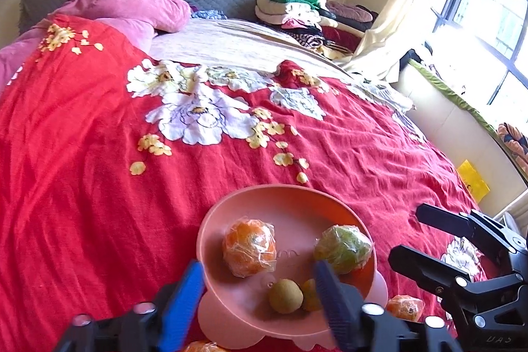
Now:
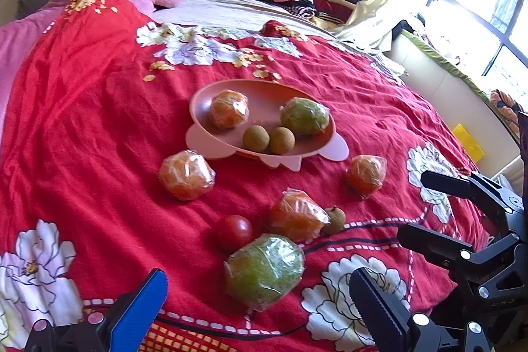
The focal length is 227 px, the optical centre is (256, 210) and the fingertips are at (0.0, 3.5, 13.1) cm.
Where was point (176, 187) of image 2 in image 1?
out of view
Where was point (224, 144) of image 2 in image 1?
[249, 327]
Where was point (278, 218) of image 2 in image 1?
out of view
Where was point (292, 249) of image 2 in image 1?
out of view
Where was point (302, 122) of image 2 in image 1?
[342, 268]
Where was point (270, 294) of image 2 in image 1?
out of view
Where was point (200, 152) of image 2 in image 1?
[221, 344]
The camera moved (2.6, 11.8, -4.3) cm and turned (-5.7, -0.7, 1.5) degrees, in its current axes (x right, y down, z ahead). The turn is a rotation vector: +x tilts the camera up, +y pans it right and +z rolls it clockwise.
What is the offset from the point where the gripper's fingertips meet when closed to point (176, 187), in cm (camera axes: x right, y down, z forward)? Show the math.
In image 1: out of view, so can't triangulate
Depth by eye ≈ 15.4 cm
Right of the camera ≈ -5.7 cm
Down from the camera ≈ -1.6 cm
Offset = (right, down, depth) - fingertips = (-5.7, -1.6, 15.4) - (0.0, 3.5, 13.1) = (-5.7, -5.1, 2.3) cm
Is that point where the fingertips would close? no
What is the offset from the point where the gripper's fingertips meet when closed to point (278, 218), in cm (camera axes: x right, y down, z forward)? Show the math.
In image 1: out of view, so can't triangulate
Depth by eye ≈ 16.1 cm
Right of the camera = (x - centre x) × depth / focal length = (278 - 256) × 16.1 / 227 = 1.6 cm
Down from the camera = (y - centre y) × depth / focal length = (218 - 210) × 16.1 / 227 = 0.6 cm
Offset = (right, down, depth) - fingertips = (1.6, 0.6, 16.1) - (0.0, 3.5, 13.1) = (1.6, -2.9, 3.0) cm
Is that point where the fingertips would close? no
